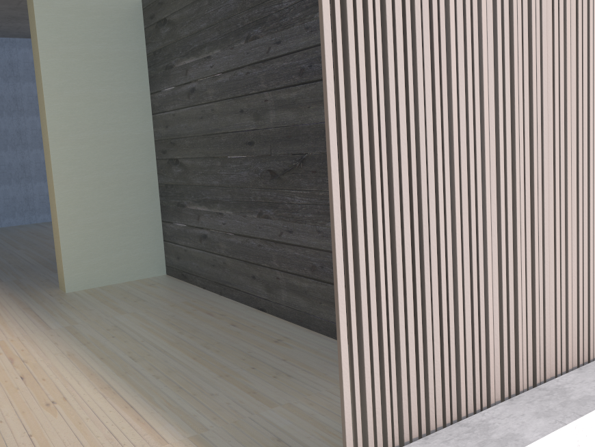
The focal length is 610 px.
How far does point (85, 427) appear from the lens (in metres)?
2.26

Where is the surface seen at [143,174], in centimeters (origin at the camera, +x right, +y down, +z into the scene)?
(-120, -38, 472)

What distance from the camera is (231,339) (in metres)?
3.18

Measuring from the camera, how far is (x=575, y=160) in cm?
183

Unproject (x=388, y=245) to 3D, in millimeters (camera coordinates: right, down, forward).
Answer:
(213, 51, 1431)

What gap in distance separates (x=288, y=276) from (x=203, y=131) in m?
1.25

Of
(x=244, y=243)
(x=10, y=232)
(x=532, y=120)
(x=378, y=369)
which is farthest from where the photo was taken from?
(x=10, y=232)

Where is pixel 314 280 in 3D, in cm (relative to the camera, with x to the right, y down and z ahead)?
(9, 30, 317)

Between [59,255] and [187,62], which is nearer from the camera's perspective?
[187,62]

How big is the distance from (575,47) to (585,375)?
3.18 feet

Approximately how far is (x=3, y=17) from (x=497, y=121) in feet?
24.9

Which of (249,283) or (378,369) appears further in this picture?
(249,283)

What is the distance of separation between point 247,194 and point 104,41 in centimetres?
183

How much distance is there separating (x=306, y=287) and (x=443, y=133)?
1.84 m

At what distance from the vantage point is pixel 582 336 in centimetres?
193

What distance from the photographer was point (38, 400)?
8.30 feet

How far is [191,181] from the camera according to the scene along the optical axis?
427 centimetres

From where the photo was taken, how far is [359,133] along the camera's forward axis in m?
1.40

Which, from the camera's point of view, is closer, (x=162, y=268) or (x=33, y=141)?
(x=162, y=268)

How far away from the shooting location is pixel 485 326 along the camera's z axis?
1.68 m

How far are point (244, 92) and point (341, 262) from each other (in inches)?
92.5

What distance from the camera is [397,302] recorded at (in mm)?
1473

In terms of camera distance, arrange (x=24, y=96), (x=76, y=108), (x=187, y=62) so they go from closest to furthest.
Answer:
(x=187, y=62), (x=76, y=108), (x=24, y=96)
